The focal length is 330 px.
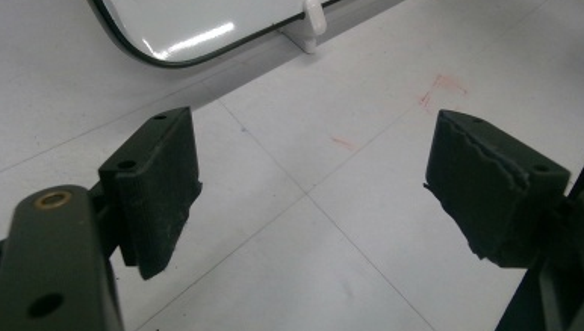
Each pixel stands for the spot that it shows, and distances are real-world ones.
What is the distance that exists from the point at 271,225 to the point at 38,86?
143 mm

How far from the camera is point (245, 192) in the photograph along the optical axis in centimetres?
16.7

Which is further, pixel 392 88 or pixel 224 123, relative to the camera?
pixel 392 88

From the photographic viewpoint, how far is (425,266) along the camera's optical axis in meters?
0.167

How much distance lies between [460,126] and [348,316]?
97 millimetres

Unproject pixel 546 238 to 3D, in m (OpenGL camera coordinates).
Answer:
(0.058, -0.017, -0.074)

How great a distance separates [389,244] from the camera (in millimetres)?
169

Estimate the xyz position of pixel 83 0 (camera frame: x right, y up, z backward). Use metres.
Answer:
(-0.135, 0.107, -0.210)

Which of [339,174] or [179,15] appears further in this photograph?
[339,174]

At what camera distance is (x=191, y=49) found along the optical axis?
0.545 ft

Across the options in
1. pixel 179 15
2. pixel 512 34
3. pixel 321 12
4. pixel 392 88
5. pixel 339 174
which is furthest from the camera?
pixel 512 34

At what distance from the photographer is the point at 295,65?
22.0 cm

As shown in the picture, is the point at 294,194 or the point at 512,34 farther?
the point at 512,34

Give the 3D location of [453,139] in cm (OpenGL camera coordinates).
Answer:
(4.8, 0.8, -9.6)

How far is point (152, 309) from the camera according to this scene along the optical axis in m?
0.132

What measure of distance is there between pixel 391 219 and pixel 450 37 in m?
0.192

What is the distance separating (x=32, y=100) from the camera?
0.549ft

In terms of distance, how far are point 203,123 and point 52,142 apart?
0.237 feet

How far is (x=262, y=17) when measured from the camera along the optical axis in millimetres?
188

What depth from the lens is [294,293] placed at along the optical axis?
0.480 feet

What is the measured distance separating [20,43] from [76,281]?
0.197 m

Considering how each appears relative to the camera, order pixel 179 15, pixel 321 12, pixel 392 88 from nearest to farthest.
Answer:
pixel 179 15 → pixel 321 12 → pixel 392 88
